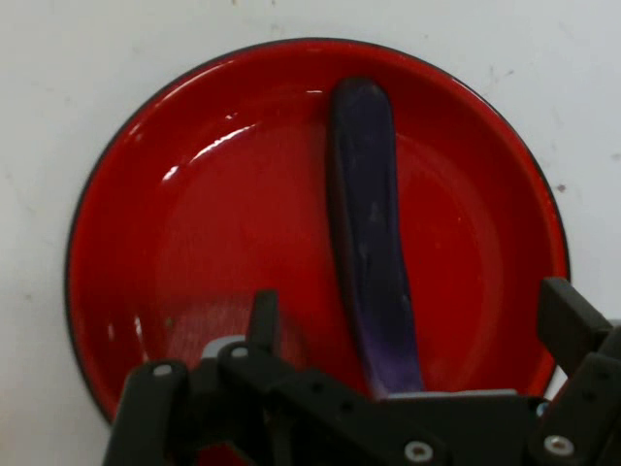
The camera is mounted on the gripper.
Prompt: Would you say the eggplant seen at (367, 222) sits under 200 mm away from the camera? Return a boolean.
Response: False

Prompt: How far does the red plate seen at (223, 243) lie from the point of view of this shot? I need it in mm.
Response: 312 mm

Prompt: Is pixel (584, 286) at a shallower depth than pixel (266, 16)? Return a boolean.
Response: True

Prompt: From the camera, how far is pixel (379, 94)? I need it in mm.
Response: 304 mm

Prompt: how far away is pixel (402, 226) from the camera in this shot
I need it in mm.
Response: 315 mm

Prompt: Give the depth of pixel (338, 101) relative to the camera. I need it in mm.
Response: 305 mm

